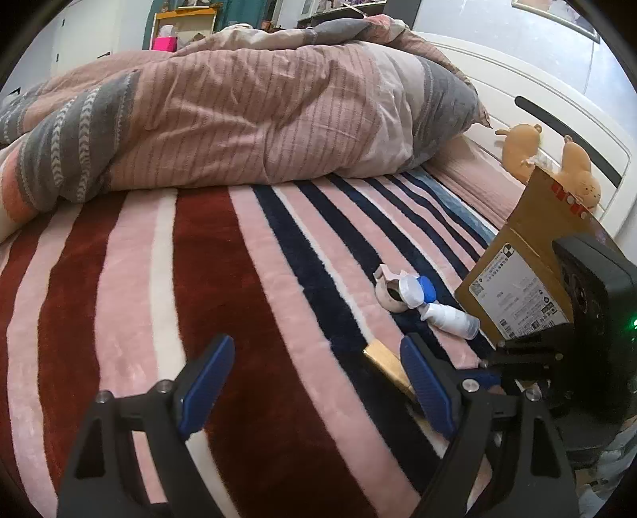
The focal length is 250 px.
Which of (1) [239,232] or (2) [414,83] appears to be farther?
(2) [414,83]

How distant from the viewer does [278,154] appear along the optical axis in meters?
0.31

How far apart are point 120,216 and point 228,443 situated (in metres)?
0.27

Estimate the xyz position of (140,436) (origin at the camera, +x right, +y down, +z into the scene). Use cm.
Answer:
(-11.3, 10.6, 9.6)

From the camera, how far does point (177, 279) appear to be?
187 mm

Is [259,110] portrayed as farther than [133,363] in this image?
Yes

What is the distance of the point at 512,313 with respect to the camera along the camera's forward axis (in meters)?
0.19

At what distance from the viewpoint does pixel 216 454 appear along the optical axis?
107 mm

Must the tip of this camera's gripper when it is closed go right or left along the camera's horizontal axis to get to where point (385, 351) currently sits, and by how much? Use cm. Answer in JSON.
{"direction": "right", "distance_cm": 5.2}

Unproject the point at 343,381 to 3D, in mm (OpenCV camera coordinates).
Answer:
(19, 81, 164)

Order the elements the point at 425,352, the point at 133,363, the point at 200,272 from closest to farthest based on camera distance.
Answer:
the point at 425,352
the point at 133,363
the point at 200,272

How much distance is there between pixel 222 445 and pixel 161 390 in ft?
0.26

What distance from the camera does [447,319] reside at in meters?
0.20

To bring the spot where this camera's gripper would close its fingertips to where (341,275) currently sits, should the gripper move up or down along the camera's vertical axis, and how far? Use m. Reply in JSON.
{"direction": "up", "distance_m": 0.029}

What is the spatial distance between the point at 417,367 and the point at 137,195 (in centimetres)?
35.8

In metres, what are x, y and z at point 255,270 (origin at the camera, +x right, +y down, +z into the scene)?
(-0.056, 0.001, 0.216)

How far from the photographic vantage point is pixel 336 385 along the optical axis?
0.527 feet

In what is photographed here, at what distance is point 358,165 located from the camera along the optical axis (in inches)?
14.77

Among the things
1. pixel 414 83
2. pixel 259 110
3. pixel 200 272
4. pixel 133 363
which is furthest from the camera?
pixel 414 83

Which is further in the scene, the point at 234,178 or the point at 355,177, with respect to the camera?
the point at 355,177

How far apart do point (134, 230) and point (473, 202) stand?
2.062 ft

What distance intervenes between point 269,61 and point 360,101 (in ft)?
0.49

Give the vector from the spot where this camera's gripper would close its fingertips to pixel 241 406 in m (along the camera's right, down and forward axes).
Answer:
(-0.049, 0.053, 0.004)

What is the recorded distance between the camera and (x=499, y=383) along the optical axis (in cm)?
12.5

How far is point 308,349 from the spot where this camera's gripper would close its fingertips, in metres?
0.05

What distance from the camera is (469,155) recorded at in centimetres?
55.4

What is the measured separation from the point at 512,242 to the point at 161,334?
315mm
